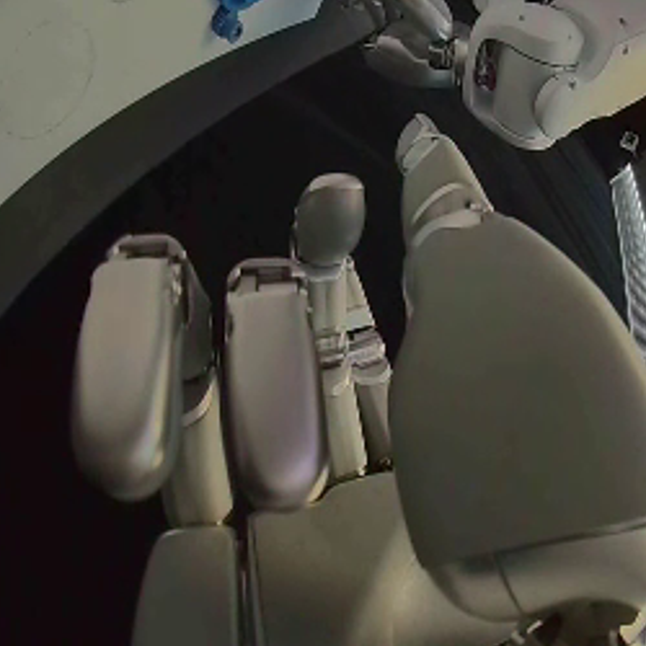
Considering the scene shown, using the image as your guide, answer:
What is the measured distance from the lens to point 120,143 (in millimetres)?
264

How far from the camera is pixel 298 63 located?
0.442 m

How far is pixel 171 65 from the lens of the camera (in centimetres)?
24.0

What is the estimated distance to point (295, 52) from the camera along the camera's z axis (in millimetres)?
414

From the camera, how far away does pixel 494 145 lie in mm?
1190

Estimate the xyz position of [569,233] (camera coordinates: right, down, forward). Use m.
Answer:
(1.185, -0.332, 1.371)

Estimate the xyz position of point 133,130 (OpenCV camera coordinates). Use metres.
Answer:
(-0.172, -0.124, 0.270)

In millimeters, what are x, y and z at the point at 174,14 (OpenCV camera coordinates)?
(-115, -163, 200)

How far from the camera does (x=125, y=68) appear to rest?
201 mm

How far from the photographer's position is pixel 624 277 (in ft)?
5.243

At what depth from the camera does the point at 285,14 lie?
310 mm

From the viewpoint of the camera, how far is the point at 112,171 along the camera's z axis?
0.280m
